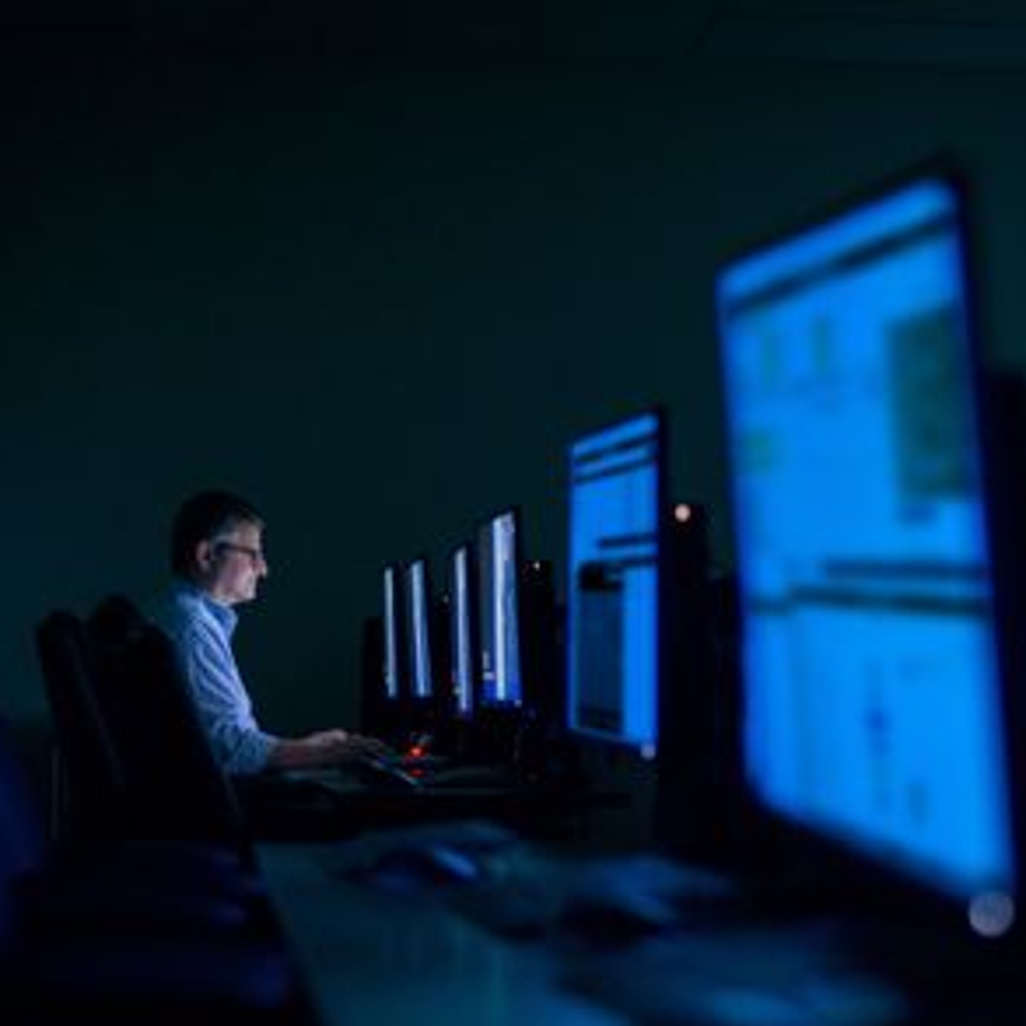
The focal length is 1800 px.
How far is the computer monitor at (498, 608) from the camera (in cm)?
320.3
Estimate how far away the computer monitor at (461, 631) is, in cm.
358.8
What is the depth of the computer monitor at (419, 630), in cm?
422.3
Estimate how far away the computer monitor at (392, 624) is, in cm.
478.9
